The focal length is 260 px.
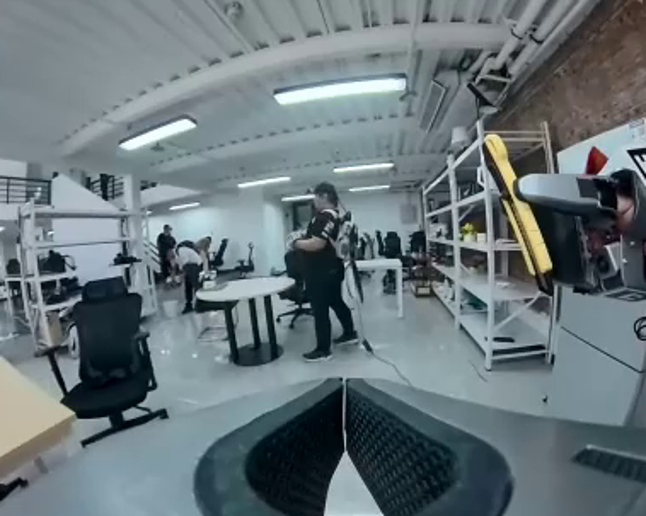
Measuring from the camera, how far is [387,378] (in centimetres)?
205.1

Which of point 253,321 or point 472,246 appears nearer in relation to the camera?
point 472,246

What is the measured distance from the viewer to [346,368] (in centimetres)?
231.3

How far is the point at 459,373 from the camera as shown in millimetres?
1925

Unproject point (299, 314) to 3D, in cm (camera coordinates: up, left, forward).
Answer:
(-83.2, 35.6, 377.4)

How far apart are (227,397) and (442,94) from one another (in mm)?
3572

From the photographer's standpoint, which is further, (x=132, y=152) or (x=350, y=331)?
(x=132, y=152)

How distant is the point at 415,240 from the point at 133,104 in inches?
197.61

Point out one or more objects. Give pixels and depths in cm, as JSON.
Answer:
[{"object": "knife", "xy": [519, 210], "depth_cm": 19.7}]

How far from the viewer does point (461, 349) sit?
2.322 meters

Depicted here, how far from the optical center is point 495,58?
156.4cm

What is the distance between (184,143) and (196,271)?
228.5 centimetres

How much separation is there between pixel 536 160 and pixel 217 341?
410.6 centimetres

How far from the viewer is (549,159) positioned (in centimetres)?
158.1

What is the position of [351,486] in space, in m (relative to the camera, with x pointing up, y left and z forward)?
(-1.192, -0.131, 1.085)

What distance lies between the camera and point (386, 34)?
1713 mm

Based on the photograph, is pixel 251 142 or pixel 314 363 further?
pixel 251 142

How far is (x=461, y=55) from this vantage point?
6.572ft
